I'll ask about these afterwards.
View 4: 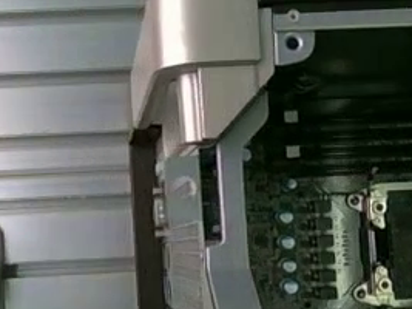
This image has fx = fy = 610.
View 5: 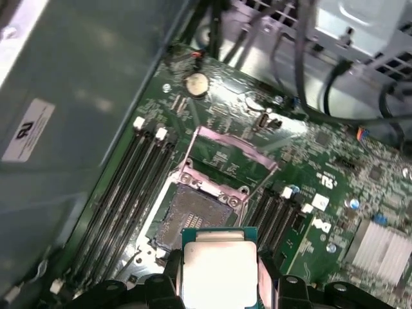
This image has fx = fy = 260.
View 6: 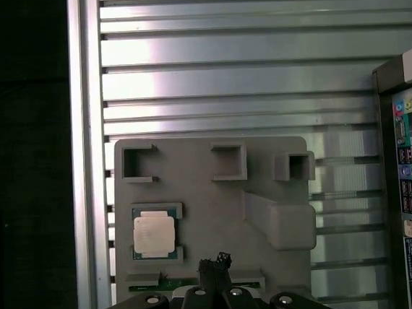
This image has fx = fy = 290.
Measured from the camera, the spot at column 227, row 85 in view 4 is 22.7 cm away.
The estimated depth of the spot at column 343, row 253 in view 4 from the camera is 37.9 cm.
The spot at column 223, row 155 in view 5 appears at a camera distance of 22.8 cm.
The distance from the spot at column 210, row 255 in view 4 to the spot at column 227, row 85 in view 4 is 6.2 cm.
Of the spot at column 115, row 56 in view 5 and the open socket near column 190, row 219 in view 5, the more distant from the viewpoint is the open socket near column 190, row 219 in view 5.
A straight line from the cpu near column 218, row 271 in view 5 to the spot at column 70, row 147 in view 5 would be 11.6 cm long.
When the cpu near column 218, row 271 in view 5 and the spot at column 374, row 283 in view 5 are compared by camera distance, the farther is the spot at column 374, row 283 in view 5.
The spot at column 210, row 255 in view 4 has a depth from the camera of 23.0 cm.
